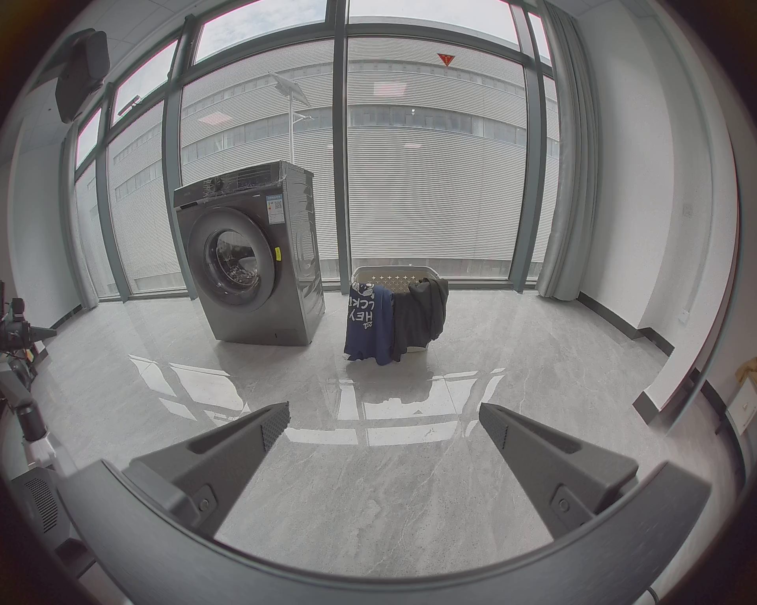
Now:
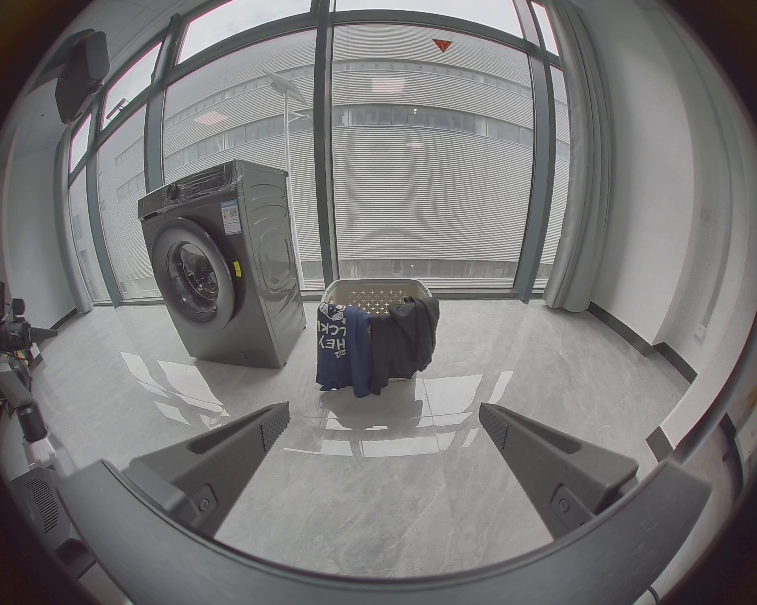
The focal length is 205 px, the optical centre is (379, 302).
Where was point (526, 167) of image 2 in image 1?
[519, 170]
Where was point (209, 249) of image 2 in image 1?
[252, 235]
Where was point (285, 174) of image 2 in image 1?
[308, 173]
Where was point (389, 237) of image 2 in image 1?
[397, 233]
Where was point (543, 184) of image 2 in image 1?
[534, 186]
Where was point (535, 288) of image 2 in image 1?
[528, 280]
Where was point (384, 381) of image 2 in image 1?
[403, 348]
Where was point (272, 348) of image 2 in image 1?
[302, 326]
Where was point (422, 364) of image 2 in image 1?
[435, 334]
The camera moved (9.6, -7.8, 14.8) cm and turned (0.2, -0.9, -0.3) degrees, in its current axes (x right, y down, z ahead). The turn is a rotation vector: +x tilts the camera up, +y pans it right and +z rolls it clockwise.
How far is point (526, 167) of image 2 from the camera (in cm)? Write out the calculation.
In image 1: (519, 170)
Lens distortion: too large to triangulate
Depth by eye ≈ 112.5 cm
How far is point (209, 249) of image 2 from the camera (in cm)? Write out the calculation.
In image 1: (252, 235)
Lens distortion: too large to triangulate
Depth by eye ≈ 55.6 cm
